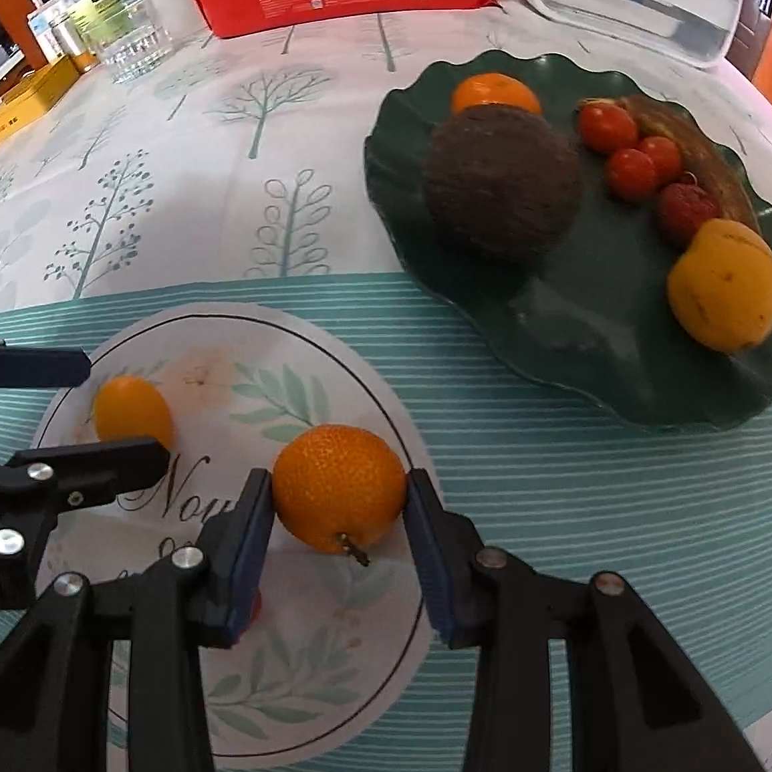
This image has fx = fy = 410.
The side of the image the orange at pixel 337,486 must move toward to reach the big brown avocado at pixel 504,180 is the right.
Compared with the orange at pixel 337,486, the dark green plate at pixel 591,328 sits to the right in the photo.
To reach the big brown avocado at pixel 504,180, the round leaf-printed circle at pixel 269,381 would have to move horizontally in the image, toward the right.
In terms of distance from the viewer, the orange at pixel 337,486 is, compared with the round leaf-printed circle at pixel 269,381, closer.
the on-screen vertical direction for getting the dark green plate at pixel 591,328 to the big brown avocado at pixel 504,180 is up
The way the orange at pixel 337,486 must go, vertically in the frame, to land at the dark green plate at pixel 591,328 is up.
